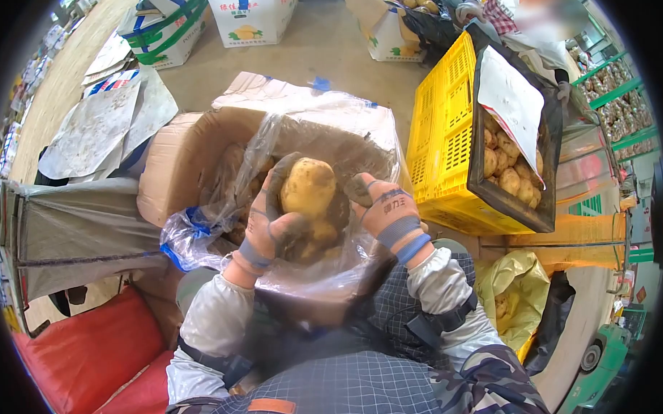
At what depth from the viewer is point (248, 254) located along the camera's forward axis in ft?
0.914

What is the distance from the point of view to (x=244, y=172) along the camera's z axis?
537mm

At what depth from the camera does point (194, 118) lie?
423mm

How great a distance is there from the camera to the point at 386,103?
893 mm

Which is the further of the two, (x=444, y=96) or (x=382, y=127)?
(x=444, y=96)

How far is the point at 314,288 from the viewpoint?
1.385 feet

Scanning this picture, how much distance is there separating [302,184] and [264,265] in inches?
4.81

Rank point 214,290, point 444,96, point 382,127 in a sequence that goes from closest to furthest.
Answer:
point 214,290
point 382,127
point 444,96

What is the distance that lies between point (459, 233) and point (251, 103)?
2.931ft

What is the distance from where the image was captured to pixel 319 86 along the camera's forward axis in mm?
521

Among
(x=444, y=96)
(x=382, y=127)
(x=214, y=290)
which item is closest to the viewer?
(x=214, y=290)

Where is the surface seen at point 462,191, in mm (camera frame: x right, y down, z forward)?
(298, -37, 443)

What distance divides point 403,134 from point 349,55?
484 mm

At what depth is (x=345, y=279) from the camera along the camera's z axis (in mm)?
419

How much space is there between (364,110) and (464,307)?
0.473 m

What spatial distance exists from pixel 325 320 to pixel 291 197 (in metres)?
0.309

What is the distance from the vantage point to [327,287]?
1.381ft

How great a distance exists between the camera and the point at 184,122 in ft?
1.394

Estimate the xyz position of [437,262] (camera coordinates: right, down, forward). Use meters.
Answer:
(0.151, 0.078, 0.286)

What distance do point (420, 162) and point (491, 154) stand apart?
0.334 metres

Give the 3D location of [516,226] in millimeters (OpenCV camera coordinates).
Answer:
(624, 62, 559)

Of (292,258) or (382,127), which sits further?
(292,258)

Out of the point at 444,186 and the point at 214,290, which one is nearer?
the point at 214,290
